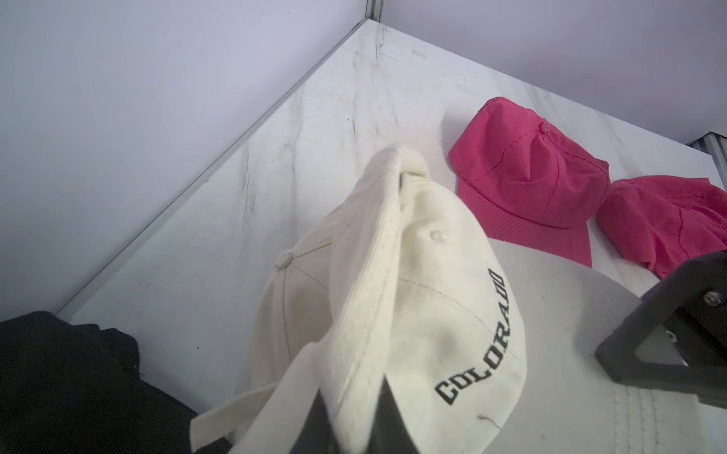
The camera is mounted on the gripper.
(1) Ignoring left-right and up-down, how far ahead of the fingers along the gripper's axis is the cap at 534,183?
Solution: 23.1 centimeters or so.
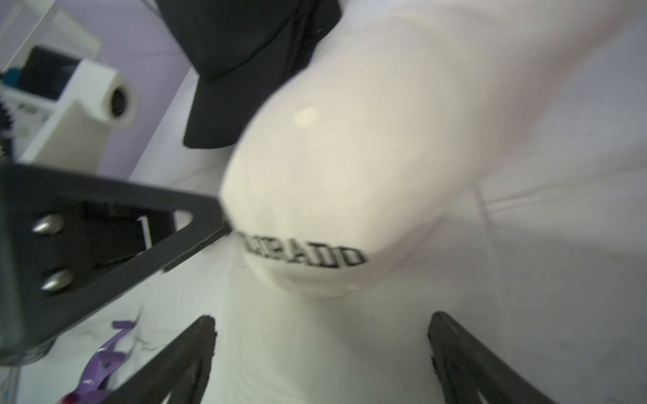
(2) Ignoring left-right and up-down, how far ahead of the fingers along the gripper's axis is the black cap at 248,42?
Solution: 19.6 centimeters or so.
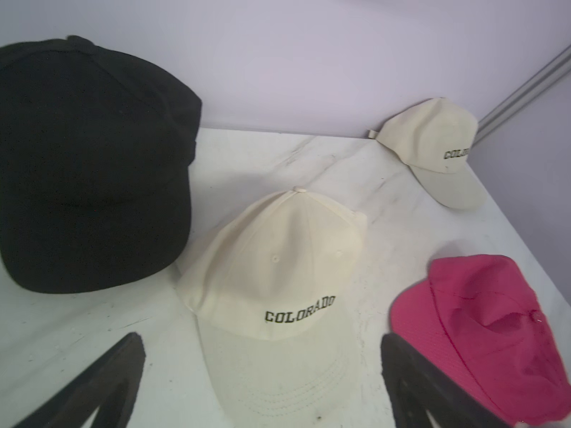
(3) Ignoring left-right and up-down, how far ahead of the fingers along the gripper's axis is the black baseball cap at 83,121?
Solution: 15.0 centimeters or so.
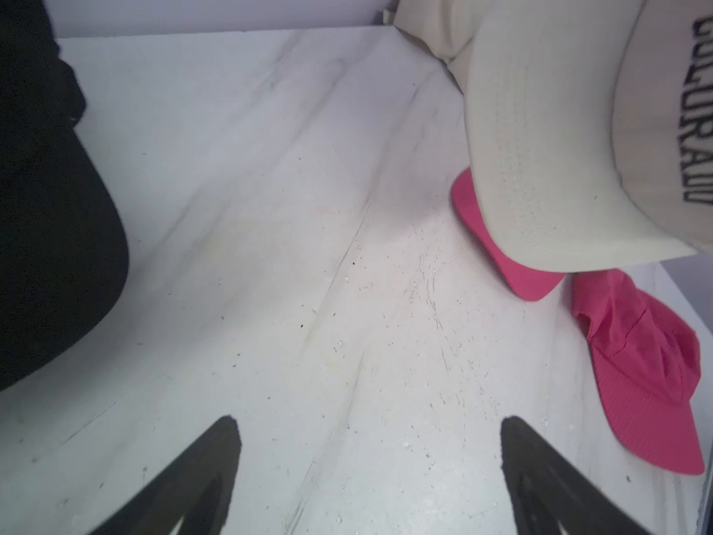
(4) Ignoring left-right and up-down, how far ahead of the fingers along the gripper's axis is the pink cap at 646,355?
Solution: 20.9 centimeters or so.
